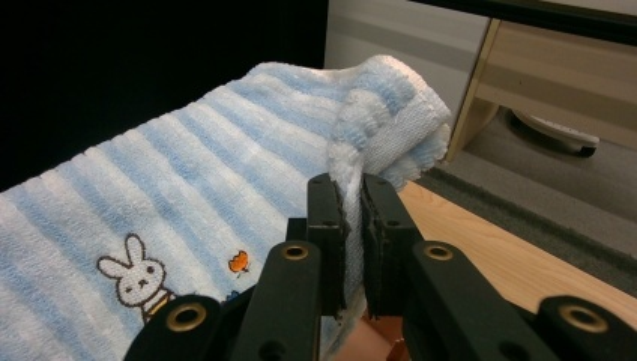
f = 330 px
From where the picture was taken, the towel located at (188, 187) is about 13.8 cm away.
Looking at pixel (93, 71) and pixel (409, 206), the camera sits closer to pixel (409, 206).
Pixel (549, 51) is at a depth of 104.5 cm.
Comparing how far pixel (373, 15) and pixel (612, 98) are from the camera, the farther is pixel (373, 15).
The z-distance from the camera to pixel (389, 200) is 8.7 cm.
